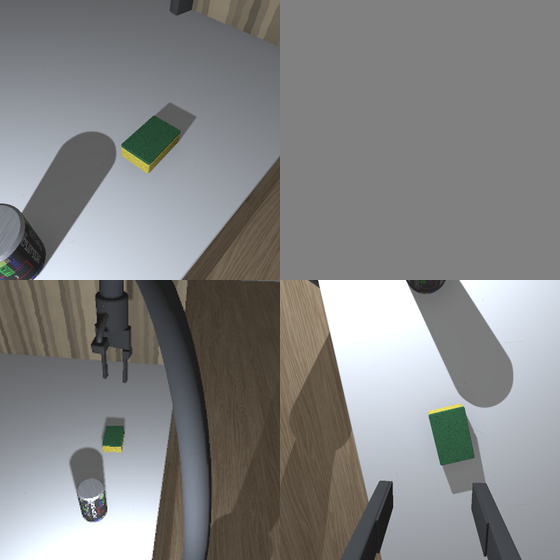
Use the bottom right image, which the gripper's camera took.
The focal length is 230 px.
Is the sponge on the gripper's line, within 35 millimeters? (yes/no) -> No.
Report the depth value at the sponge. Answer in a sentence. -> The camera sees the sponge at a depth of 429 millimeters.
